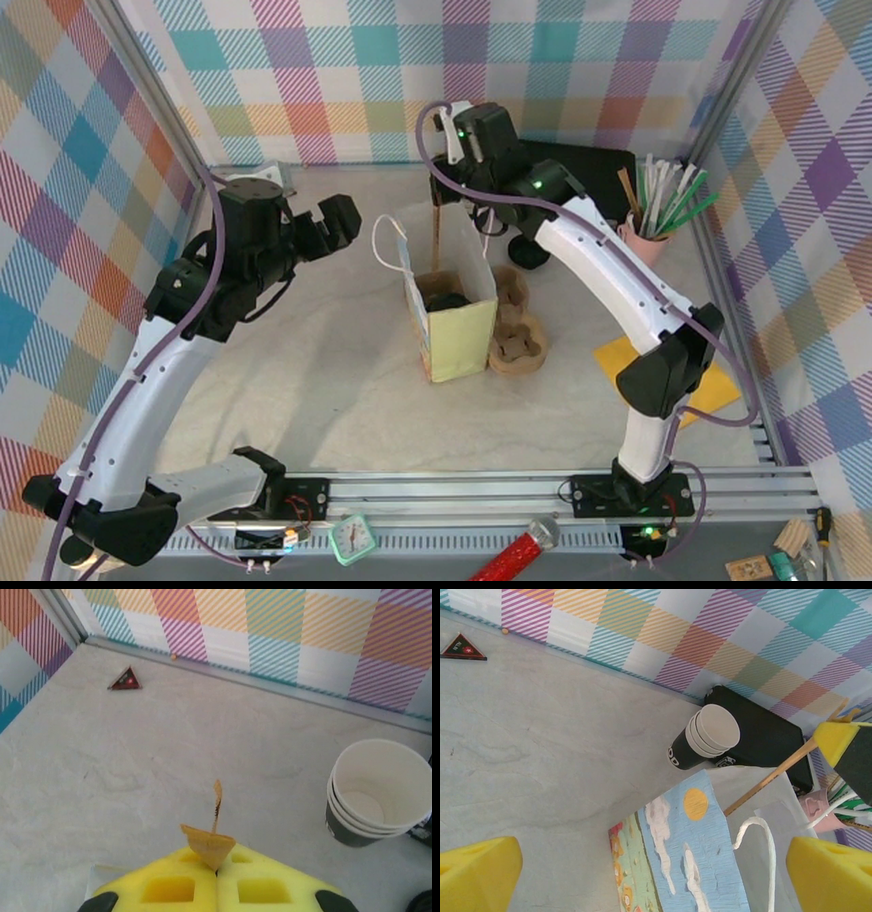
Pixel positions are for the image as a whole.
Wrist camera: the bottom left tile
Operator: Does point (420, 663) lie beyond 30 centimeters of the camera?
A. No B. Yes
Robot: B
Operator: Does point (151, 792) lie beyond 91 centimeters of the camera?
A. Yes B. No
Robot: B
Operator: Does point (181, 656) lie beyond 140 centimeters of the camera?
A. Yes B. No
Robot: B
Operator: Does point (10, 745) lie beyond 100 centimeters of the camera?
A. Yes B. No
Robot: B
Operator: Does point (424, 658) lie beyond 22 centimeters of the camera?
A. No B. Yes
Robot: B
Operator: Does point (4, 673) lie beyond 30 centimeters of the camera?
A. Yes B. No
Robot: A
